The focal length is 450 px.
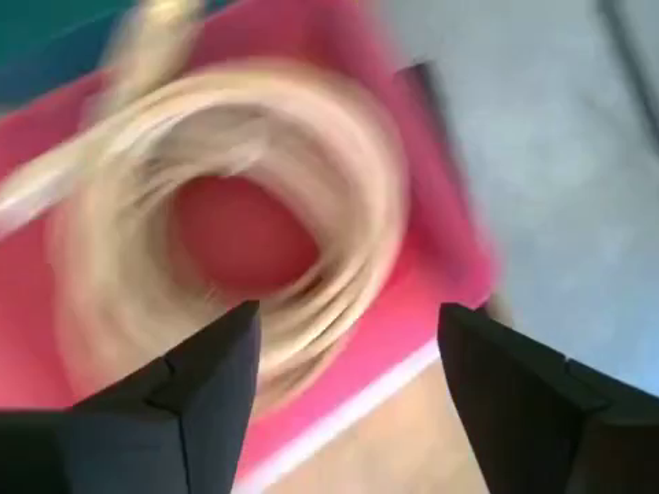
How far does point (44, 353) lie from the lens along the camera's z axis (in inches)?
8.73

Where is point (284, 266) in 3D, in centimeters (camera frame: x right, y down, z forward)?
(-2.4, 1.1, 23.8)

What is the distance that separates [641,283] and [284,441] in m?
1.695

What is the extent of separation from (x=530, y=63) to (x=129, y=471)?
1.537m

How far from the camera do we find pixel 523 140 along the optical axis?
1.351 metres

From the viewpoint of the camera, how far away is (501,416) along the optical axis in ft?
0.261

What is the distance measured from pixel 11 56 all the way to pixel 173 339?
0.482 ft

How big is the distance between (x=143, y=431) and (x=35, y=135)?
7.05 inches

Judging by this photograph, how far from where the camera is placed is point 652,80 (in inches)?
58.05

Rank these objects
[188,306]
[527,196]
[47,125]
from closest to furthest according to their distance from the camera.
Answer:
1. [47,125]
2. [188,306]
3. [527,196]

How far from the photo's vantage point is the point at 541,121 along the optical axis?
136.3 centimetres

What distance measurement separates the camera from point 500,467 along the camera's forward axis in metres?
0.081

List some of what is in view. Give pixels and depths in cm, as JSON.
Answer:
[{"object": "coil", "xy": [232, 220], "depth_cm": 23.1}]

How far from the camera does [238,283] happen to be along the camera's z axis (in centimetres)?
23.3

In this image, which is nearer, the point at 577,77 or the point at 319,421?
the point at 319,421

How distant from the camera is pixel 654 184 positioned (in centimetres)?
150.9

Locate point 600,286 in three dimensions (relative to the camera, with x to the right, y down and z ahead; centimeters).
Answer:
(88.6, 12.8, 148.0)

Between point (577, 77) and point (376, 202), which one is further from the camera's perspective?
point (577, 77)
